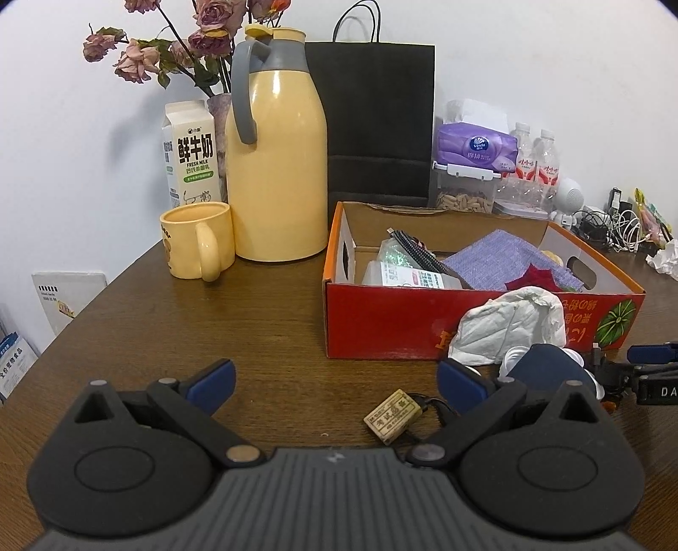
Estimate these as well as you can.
Pixel (279, 136) has a depth from the camera of 33.6 cm.
From the viewpoint of this photo, pixel (114, 248) is 68.5 cm away.
The direct distance between pixel (493, 37) and pixel (491, 35) works out to 0.7 cm.
Taking depth into account, pixel (114, 248) and pixel (213, 285) are 55.7 cm apart.
Comparing pixel (491, 35) with pixel (272, 78), the nearer to the camera is pixel (272, 78).
